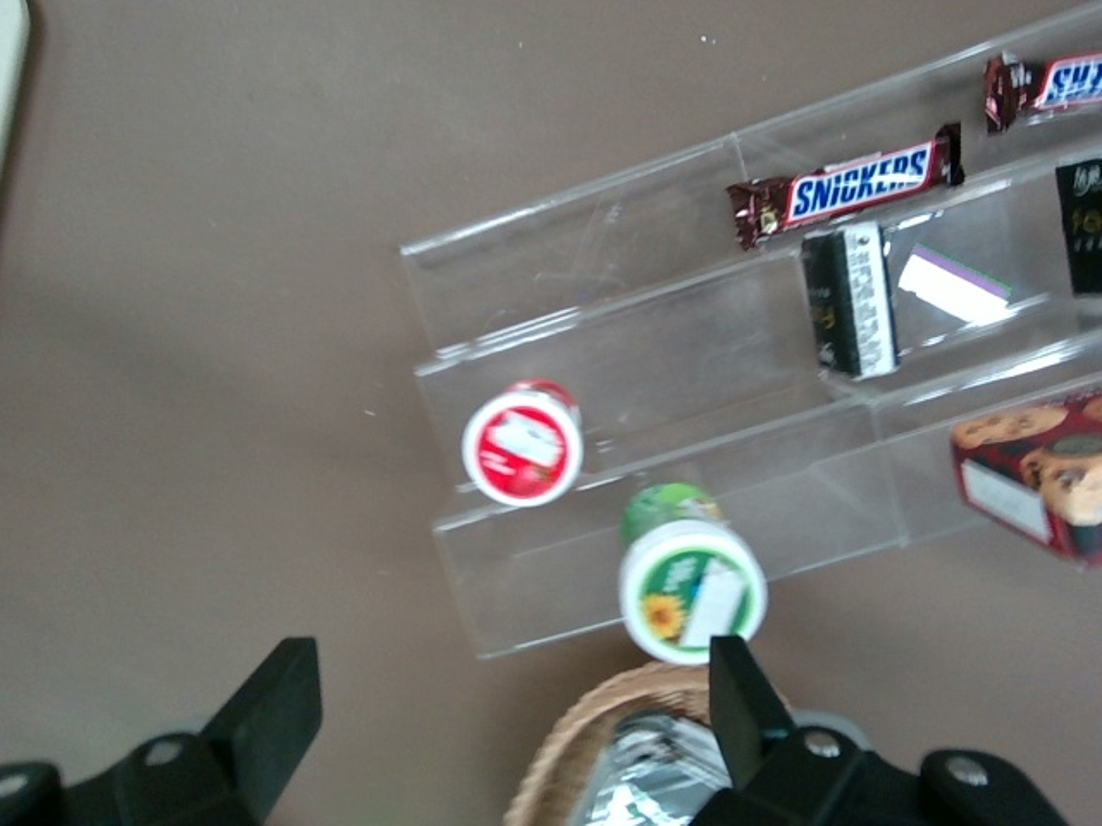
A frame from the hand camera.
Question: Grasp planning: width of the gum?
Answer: About 56mm, judging by the image.

